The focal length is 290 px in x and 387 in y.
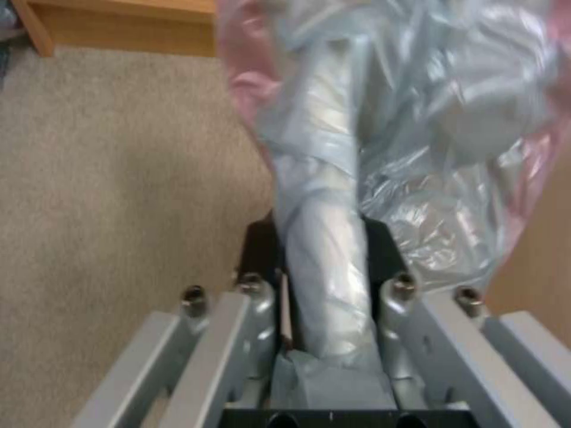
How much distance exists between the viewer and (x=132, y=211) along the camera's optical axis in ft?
1.051

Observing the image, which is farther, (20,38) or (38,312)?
(20,38)

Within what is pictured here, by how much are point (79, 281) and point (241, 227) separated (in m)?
0.168

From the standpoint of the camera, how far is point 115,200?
31.9 centimetres

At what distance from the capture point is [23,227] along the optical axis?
0.959 ft

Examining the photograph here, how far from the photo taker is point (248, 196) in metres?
0.362

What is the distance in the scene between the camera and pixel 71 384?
10.40 inches

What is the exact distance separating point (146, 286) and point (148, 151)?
121 mm

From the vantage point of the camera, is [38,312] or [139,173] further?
[139,173]

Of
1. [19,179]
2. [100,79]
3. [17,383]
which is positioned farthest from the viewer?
[100,79]

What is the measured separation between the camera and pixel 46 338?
0.885 feet

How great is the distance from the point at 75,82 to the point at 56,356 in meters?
0.234

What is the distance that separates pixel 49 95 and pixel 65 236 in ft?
0.439

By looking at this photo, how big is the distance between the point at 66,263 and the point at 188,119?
0.177 metres

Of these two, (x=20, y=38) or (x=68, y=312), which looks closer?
(x=68, y=312)

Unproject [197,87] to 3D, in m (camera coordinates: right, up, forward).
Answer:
(-0.116, 0.124, 0.382)

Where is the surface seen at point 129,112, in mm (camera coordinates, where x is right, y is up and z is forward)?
(-189, 92, 351)

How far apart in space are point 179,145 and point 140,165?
48mm

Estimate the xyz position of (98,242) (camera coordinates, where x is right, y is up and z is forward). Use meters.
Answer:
(-0.196, -0.023, 0.303)

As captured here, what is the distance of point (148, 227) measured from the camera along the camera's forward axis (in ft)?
1.048

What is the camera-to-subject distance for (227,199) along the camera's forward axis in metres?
0.354

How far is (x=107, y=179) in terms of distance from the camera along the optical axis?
32.4 cm

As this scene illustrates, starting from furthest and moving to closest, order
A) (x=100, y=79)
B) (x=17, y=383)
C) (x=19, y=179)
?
(x=100, y=79), (x=19, y=179), (x=17, y=383)
